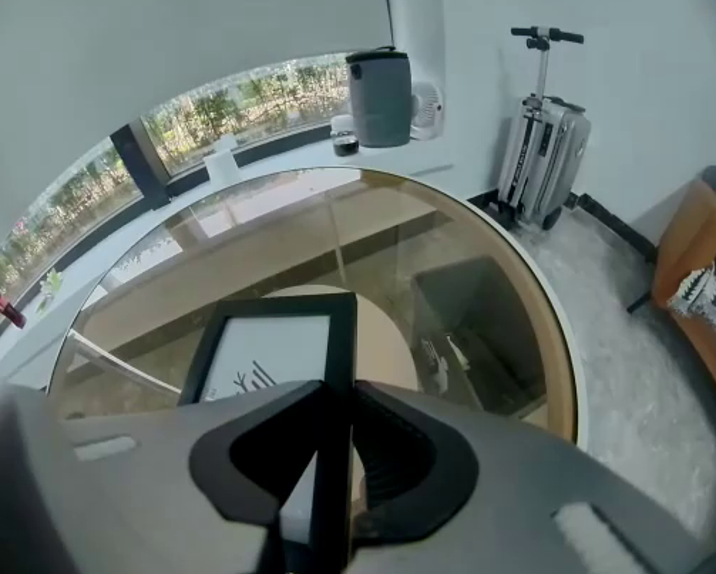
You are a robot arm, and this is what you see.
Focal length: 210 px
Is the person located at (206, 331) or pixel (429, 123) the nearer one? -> I can't answer that: there isn't a person in the photo.
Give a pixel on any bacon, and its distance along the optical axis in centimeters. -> I can't find the bacon in this picture.
